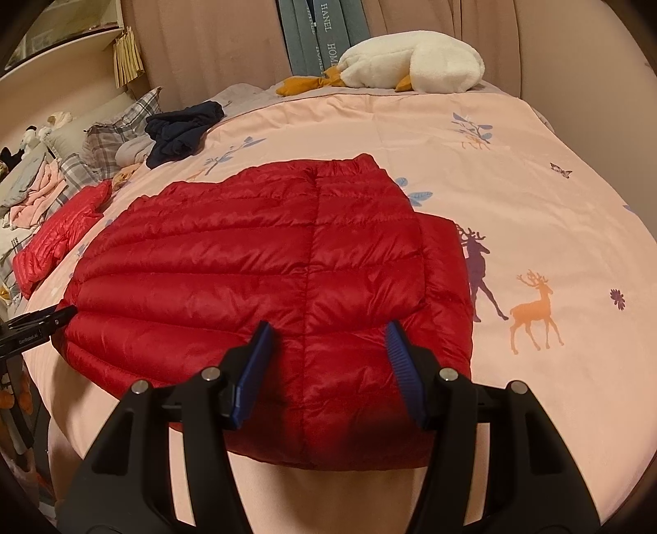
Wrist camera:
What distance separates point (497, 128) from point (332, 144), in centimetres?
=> 40.7 cm.
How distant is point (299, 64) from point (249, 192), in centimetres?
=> 135.1 cm.
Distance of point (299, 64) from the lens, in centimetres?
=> 106.6 cm.
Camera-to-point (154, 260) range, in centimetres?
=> 14.9 cm.
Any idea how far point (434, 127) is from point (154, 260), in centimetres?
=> 55.3 cm.
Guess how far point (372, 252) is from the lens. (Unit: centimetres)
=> 14.1 cm.
